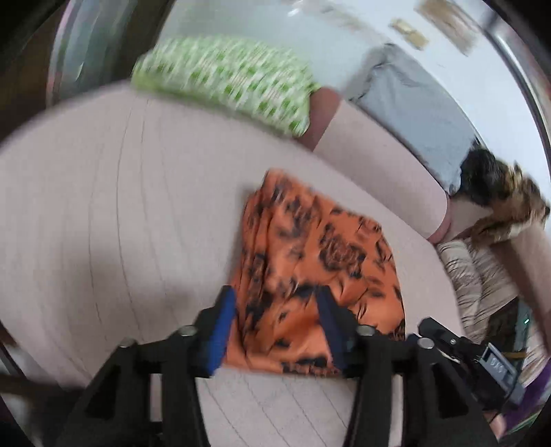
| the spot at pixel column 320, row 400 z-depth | 20.1 centimetres |
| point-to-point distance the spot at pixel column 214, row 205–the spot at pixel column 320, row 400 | 31.5 centimetres |
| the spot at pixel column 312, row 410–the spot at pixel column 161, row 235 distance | 28.7 centimetres |
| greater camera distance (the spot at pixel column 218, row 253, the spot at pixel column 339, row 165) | The spot at pixel column 339, row 165 |
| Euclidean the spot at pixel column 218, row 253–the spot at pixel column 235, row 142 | 32.7 centimetres |
